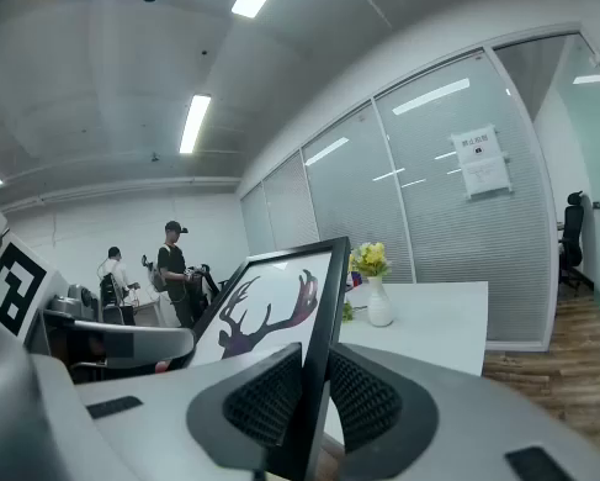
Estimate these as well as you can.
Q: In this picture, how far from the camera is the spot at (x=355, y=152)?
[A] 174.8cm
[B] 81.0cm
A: [A]
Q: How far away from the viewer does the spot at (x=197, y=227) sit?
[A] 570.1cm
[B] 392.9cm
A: [B]
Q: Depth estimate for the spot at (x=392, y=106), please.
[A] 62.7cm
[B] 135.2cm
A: [B]
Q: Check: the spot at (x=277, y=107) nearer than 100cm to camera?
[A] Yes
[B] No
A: [B]
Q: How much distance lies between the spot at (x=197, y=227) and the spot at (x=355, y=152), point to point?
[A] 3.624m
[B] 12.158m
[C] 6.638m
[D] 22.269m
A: [A]
